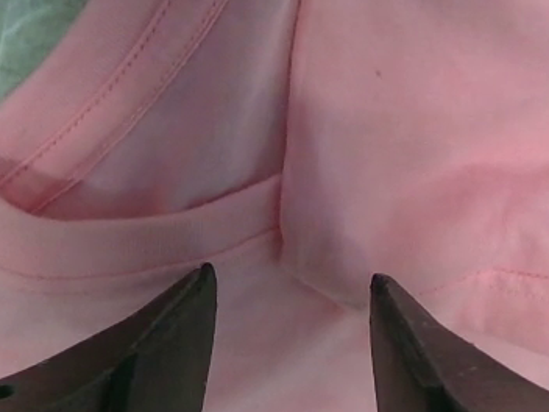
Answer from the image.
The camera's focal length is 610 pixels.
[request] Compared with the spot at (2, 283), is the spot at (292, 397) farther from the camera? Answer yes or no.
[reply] Yes.
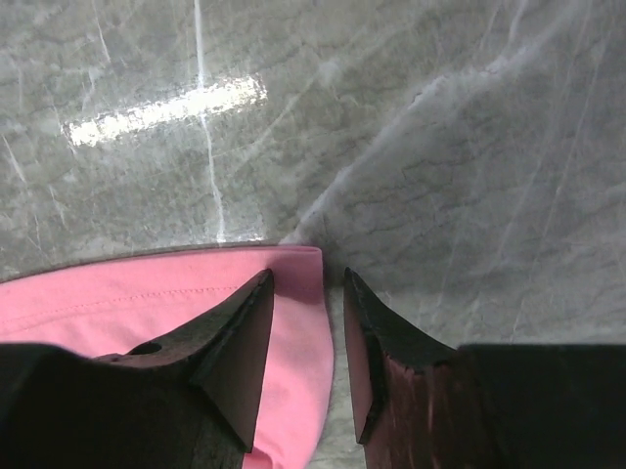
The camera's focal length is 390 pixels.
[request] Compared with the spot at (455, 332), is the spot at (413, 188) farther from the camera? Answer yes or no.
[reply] No.
